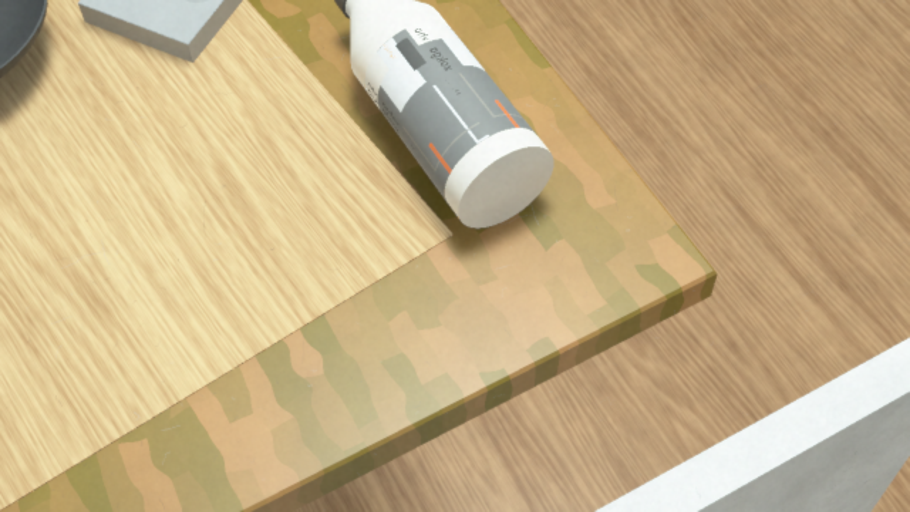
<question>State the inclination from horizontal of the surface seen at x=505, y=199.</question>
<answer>90 deg</answer>
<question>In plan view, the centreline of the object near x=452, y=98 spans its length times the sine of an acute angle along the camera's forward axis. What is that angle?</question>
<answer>59 deg</answer>
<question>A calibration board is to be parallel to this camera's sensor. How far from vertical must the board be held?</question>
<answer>57 deg</answer>
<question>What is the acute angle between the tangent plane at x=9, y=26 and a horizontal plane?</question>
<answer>30 deg</answer>
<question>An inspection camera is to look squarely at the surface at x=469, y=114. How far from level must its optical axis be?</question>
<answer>84 deg</answer>
